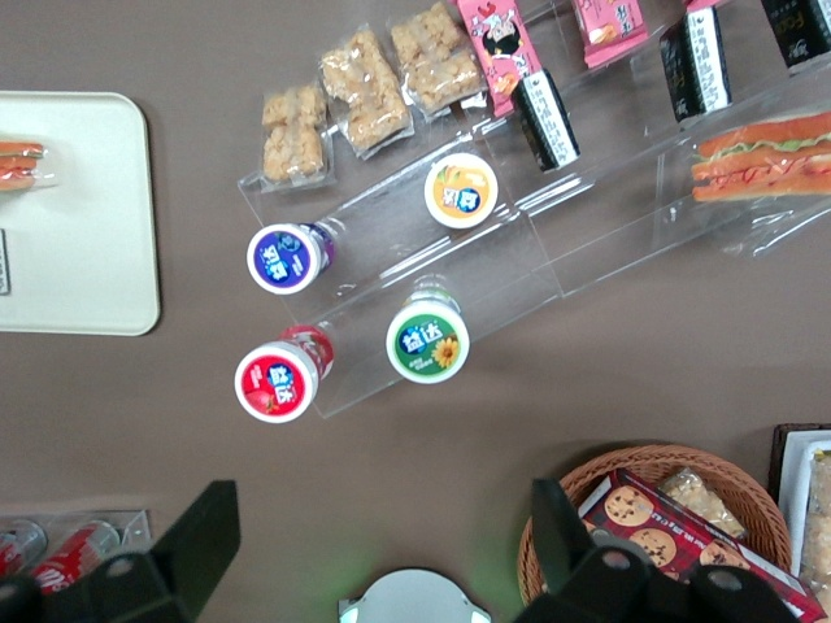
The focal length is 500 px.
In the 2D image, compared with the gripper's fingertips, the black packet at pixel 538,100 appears higher.
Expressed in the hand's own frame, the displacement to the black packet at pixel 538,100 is 0.10 m right, 0.19 m up and 0.25 m forward.
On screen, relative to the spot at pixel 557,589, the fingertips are higher.
